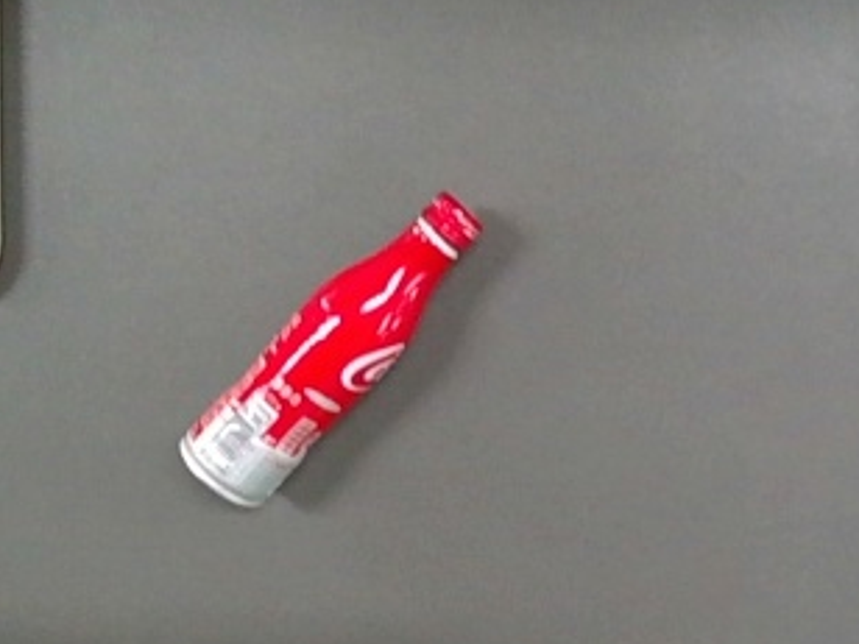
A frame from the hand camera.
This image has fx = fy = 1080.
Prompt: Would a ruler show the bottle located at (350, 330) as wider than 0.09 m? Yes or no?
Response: No

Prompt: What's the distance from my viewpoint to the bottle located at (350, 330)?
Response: 52.4 cm

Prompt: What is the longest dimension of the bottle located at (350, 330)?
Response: 18.9 cm

